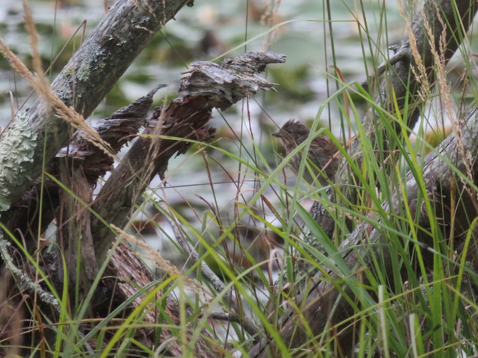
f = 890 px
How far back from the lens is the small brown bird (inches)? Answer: 55.6 in
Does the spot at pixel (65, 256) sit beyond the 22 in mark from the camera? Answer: yes
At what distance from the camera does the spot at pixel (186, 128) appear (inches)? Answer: 43.2 in
